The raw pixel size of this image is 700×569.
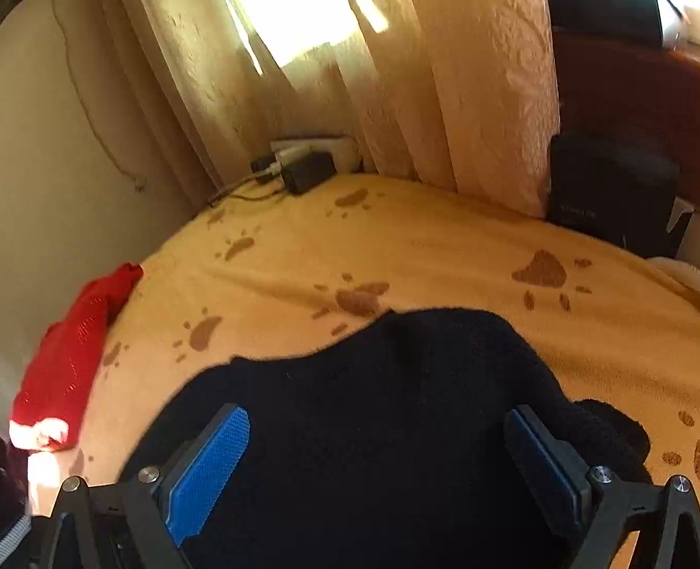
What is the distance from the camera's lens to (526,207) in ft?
0.734

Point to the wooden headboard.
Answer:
(683,104)

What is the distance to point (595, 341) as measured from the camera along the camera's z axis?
0.484ft

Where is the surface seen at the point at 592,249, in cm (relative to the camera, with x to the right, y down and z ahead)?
(18.5, -3.1, 19.2)

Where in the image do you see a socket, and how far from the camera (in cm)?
[347, 153], 41.6 cm

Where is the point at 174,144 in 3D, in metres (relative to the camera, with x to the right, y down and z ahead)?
(-0.520, -0.417, 0.770)

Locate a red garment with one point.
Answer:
(70, 354)

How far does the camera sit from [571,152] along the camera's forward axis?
0.166m

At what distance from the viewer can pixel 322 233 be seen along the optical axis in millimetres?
330

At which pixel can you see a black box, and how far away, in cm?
(610, 192), 16.0 cm

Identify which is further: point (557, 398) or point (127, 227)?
point (127, 227)

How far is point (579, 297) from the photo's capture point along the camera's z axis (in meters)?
0.172

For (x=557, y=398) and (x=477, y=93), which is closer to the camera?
(x=557, y=398)

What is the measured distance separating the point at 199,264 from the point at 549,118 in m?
0.407

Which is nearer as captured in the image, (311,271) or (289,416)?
(289,416)

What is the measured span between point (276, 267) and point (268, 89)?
36.0 cm

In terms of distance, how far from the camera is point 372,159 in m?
0.391

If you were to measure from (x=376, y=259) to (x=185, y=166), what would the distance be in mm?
835

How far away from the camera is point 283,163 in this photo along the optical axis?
44.0cm

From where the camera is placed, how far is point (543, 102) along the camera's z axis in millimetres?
144

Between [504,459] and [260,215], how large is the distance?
1.349 ft
